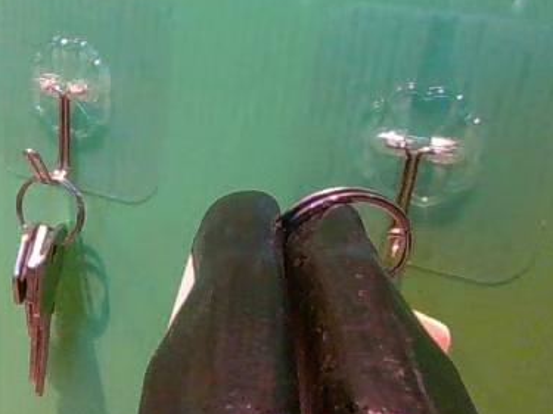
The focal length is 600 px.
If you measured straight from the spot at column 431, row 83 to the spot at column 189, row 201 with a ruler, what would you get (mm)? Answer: roughly 71 millimetres
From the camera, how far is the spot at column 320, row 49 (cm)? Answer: roughly 14.3 centimetres
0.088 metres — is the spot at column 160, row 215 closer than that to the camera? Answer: nope
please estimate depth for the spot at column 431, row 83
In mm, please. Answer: roughly 138 millimetres
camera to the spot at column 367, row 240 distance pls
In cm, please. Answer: roughly 9.2 centimetres
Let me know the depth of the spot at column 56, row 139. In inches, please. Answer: roughly 6.8 inches
